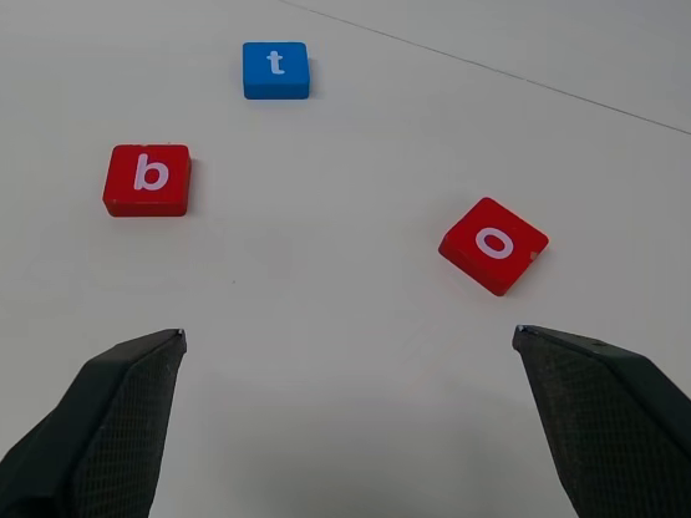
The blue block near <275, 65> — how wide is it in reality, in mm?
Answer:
31 millimetres.
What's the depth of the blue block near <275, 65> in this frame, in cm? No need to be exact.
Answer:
23 centimetres.
